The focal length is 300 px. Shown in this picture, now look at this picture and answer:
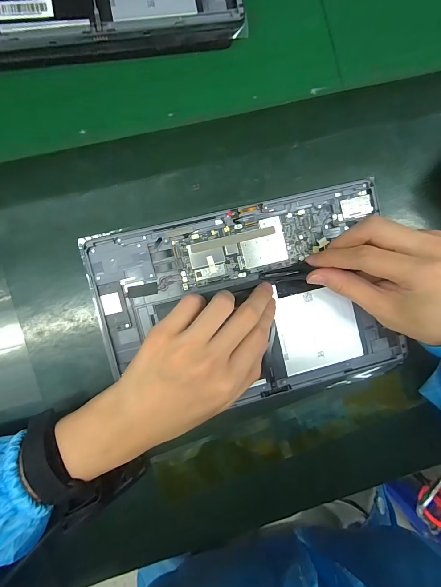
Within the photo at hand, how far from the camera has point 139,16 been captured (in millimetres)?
258

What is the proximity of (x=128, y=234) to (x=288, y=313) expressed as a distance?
15.2 centimetres

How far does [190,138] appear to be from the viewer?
0.897 feet

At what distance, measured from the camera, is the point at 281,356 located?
264 millimetres

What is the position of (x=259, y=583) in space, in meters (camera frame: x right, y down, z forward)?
(0.033, 0.245, 0.251)

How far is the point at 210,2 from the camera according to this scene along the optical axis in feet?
0.872

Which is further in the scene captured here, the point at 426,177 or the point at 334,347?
the point at 426,177

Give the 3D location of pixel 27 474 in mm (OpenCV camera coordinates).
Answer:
(-135, 127, 209)

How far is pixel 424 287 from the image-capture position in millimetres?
202

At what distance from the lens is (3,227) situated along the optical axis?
0.858 ft

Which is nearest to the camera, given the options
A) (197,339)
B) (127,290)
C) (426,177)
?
(197,339)

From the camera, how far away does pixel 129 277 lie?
247mm

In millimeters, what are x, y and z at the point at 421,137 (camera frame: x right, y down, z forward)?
(200, -156, 298)

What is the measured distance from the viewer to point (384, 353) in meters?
0.277

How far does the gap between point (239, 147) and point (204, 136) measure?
0.112 ft

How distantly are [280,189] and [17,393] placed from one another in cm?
30.3

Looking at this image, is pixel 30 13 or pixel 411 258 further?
pixel 30 13

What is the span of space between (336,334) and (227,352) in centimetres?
12.1

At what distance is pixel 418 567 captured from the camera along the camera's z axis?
249mm

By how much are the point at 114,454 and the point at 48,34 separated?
34.1cm

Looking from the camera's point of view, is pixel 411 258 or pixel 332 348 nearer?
pixel 411 258

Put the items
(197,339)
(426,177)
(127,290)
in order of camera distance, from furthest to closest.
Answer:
(426,177) → (127,290) → (197,339)
